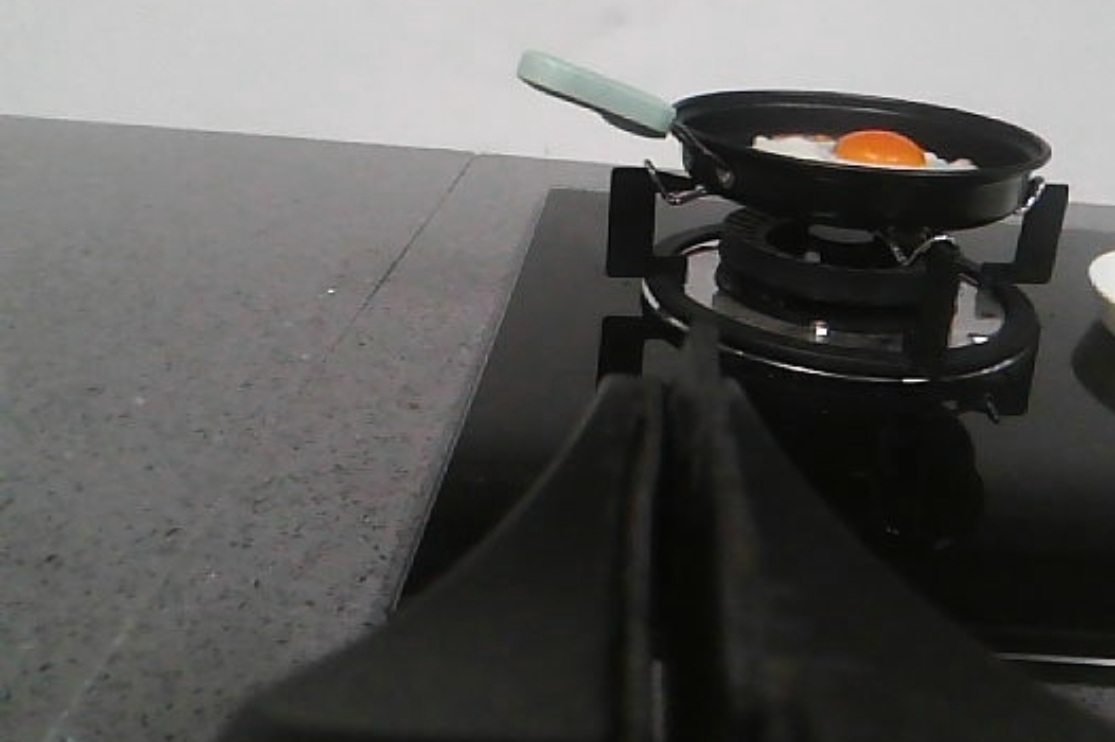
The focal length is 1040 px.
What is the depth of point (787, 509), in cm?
8.5
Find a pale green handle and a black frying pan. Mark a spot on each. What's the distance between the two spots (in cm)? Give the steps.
Pale green handle: at (594, 90), depth ≈ 37.7 cm
Black frying pan: at (848, 191), depth ≈ 38.8 cm
Offset across the image ≈ 10.1 cm
Depth offset = 38.8 - 37.7 = 1.1 cm
Distance = √(offset across the image² + depth offset²) = √(10.1² + 1.1²) = 10.2 cm
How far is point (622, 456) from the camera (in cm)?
9.6
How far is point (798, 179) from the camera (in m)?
0.39
